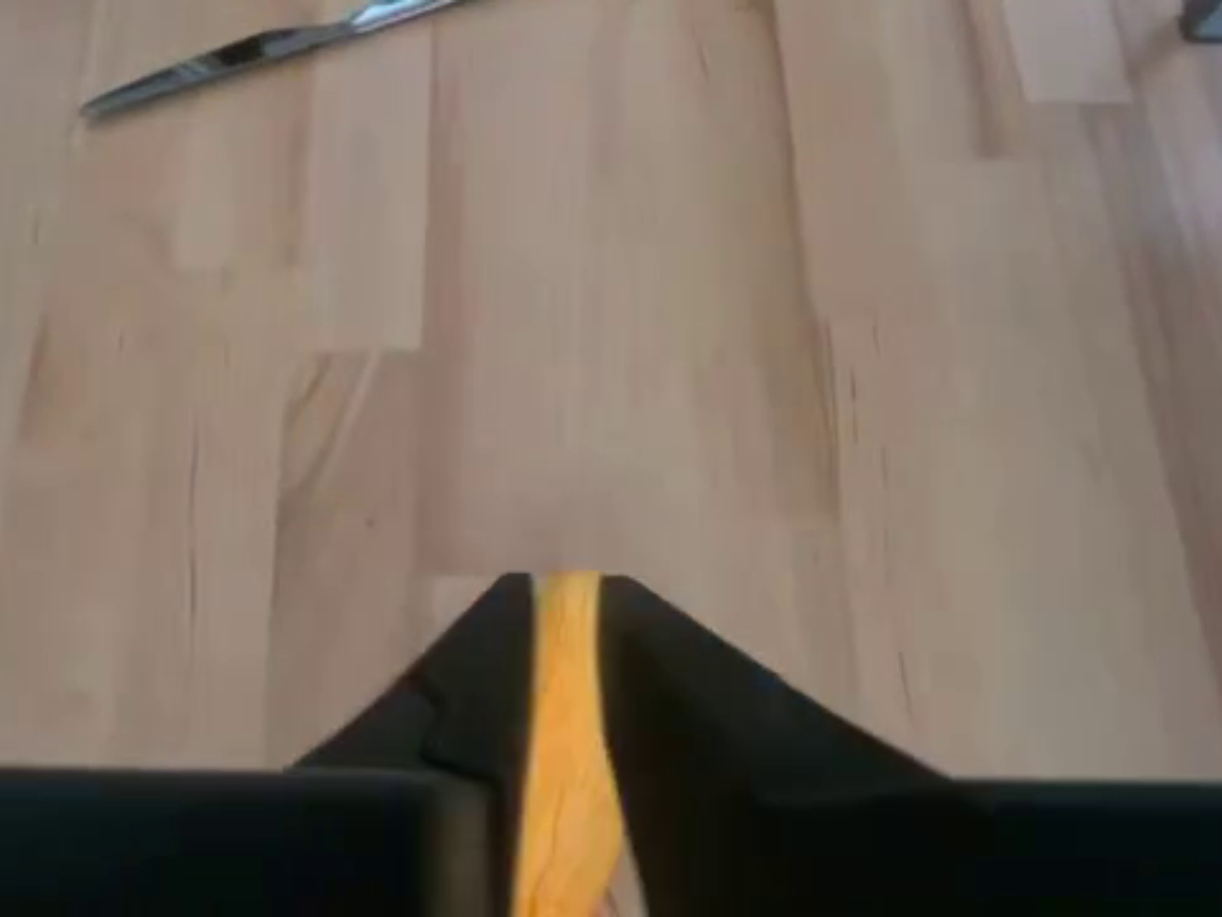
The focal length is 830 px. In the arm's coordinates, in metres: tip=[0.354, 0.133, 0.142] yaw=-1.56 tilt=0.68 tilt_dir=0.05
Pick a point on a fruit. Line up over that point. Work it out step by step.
Fruit: at (566, 739)
Spot straight below the gripper: (554, 667)
Offset right in the image ≈ 0.003 m
Offset up in the image ≈ -0.017 m
Image right, in the arm's axes = (cos(yaw), sin(yaw)) = (cos(-1.56), sin(-1.56)) = (0.011, -1.000)
Image up, in the arm's axes = (-sin(yaw), cos(yaw)) = (1.000, 0.011)
Move = offset right * image right + offset up * image up = 0.003 * (0.011, -1.000) + (-0.017) * (1.000, 0.011) = (-0.017, -0.003) m
Target = tip + move = (0.354, 0.133) + (-0.017, -0.003) = (0.337, 0.130) m
Distance to move = sqrt((-0.017)^2 + (-0.003)^2) = 0.017 m
Lined up to begin with (within 0.02 m)? 0.017 < 0.02, so yes
